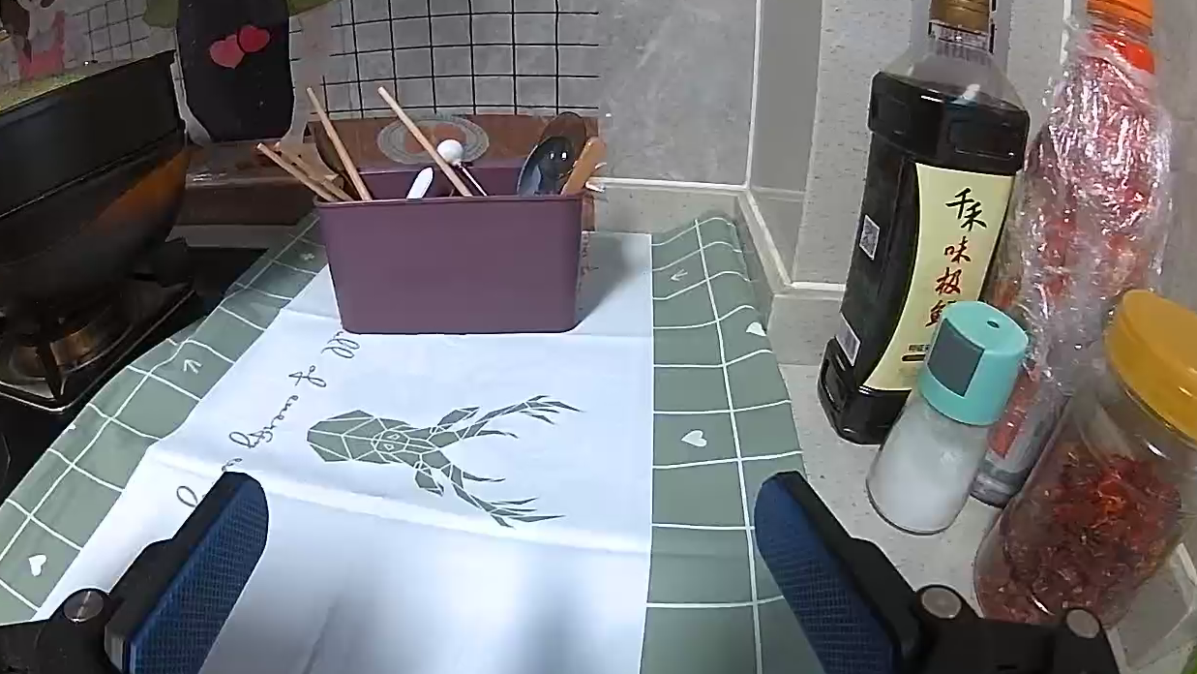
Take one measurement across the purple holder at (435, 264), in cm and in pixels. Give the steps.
Real span: about 17.9 cm
Edges: (327, 250), (579, 246)
Apparent span = sqrt((579 - 327)^2 + (250 - 246)^2) = 252 px
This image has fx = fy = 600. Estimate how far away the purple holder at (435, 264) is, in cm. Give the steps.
Distance = focal length * real span / apparent span = 600 * 17.9 / 252 = 42.6 cm
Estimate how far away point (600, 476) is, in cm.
31.0
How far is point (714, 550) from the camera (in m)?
0.26
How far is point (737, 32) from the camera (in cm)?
47.3
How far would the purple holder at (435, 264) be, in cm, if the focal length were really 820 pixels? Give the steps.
Distance = focal length * real span / apparent span = 820 * 17.9 / 252 = 58.2 cm
